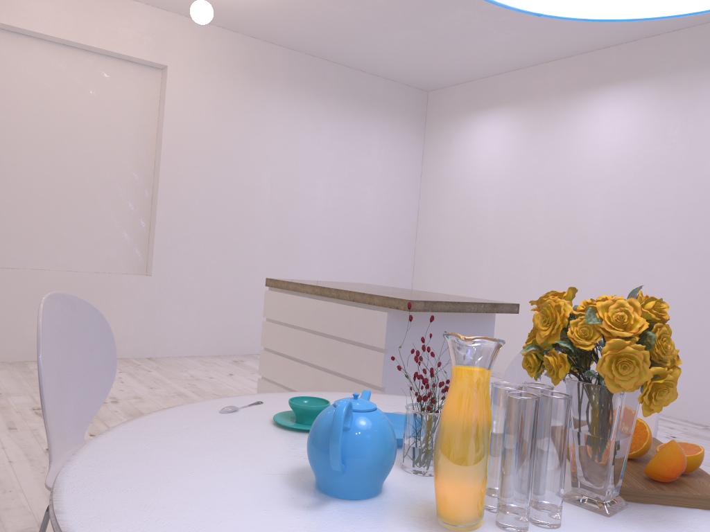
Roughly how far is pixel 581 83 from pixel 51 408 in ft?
16.7

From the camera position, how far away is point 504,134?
6.01 meters

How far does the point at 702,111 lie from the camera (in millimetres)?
4521

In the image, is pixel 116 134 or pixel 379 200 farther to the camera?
pixel 379 200

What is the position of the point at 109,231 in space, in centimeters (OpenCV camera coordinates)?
(-204, -29, 511)

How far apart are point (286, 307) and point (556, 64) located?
387cm

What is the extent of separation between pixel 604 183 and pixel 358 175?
95.8 inches

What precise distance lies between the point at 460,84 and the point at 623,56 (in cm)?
186

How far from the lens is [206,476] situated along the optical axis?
3.12 feet

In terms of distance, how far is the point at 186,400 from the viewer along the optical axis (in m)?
3.91

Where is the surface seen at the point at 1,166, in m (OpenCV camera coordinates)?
(-2.66, -0.75, 4.62)

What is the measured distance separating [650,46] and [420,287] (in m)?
3.23

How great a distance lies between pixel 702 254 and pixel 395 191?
316 centimetres

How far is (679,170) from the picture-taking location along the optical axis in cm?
463

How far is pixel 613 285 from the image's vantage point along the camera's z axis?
5.01m

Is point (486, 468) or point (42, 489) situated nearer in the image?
point (486, 468)

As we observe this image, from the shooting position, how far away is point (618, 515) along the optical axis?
0.93 metres

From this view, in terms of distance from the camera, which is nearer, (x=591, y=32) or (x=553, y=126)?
(x=591, y=32)

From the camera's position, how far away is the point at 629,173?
4.95 metres

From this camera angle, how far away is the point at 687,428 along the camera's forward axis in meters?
4.25

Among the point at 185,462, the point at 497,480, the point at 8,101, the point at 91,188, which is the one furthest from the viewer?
the point at 91,188

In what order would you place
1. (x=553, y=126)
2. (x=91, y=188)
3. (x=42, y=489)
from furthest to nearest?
(x=553, y=126), (x=91, y=188), (x=42, y=489)

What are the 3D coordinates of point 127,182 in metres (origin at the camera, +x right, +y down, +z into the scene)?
(-1.92, -0.70, 5.17)
